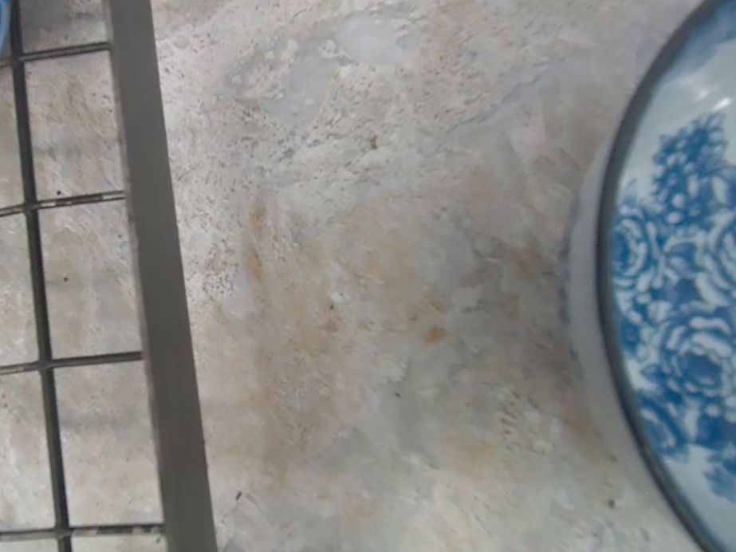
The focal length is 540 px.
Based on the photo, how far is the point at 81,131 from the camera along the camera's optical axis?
13.8 centimetres

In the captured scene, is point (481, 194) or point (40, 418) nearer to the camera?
point (40, 418)

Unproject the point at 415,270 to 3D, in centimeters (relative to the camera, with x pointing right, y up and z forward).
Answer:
(1.1, 0.1, 15.3)

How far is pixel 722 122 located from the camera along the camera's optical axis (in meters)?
0.148

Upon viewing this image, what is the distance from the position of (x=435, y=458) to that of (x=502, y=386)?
0.024 m

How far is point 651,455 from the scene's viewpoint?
99mm

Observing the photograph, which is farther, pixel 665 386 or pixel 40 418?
pixel 665 386

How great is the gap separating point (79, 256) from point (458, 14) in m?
0.123

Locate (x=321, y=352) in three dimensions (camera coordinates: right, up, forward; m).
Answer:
(-0.013, -0.019, 0.146)

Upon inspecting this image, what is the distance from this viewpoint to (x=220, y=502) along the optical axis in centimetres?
13.6

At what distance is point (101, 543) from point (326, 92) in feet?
0.431

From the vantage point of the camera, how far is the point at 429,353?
0.151 meters

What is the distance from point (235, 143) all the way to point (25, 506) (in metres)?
0.110

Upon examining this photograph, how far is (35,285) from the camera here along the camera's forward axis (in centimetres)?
13.0

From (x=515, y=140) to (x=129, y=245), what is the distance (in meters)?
0.108

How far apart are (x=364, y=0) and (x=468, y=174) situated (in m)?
0.054

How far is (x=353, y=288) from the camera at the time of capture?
149 mm

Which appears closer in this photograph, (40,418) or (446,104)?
(40,418)

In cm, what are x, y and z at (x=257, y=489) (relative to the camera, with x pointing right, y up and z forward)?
(-2.9, -5.3, 13.9)

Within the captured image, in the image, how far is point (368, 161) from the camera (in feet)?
0.504

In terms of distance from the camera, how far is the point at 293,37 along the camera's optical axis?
154mm
